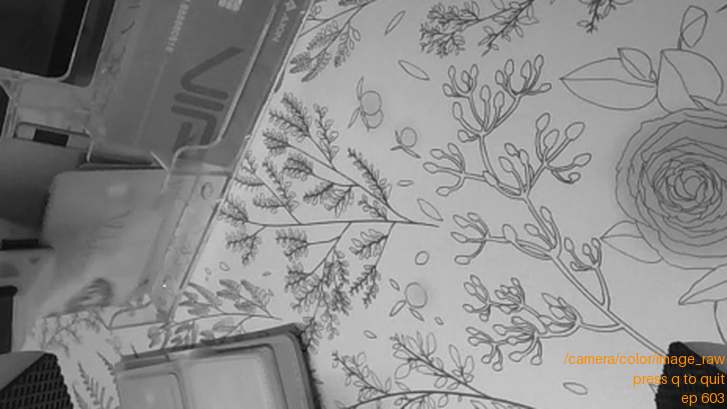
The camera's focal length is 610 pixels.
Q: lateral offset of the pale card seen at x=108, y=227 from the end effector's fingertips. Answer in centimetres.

Left: 10.9 cm.

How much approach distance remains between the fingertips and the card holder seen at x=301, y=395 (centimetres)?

10.9 cm.

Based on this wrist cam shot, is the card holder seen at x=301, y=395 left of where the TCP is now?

Yes.

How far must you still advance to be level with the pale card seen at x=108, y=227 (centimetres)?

16.0 cm.

